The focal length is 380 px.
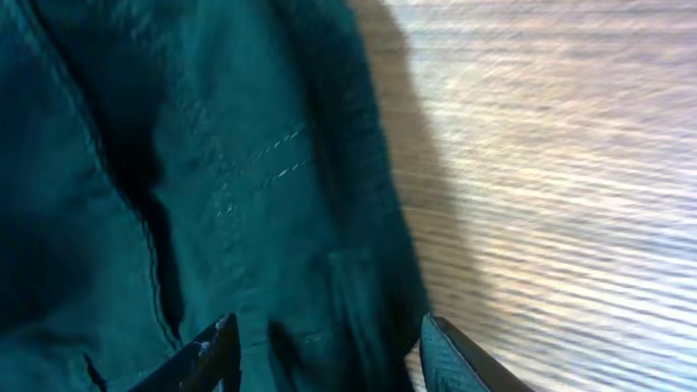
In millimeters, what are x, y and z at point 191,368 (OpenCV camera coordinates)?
(-27, 29, 64)

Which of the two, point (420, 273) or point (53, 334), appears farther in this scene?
point (53, 334)

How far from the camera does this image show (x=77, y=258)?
0.475 feet

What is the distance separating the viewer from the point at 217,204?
5.12 inches

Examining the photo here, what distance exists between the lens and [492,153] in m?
0.117

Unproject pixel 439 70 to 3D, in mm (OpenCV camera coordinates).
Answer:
(30, -41, 123)

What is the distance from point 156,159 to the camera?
0.438 ft

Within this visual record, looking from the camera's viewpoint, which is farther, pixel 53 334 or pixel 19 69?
pixel 53 334

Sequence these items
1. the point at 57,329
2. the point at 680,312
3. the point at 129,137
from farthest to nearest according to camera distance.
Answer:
the point at 57,329 → the point at 129,137 → the point at 680,312

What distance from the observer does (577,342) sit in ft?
0.353

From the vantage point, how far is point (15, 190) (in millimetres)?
129

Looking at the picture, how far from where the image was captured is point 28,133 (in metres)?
0.121

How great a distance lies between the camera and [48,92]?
4.56 inches

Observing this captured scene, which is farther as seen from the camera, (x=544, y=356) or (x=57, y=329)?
(x=57, y=329)

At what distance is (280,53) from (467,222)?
0.256 feet

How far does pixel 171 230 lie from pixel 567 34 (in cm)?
14.4

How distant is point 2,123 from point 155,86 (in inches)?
1.90

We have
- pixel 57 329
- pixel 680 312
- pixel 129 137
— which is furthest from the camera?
pixel 57 329

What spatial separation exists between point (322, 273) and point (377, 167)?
0.038 metres

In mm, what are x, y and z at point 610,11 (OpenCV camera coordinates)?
(72, -51, 105)

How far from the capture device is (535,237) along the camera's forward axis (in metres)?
0.112

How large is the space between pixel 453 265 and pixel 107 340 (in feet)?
0.459
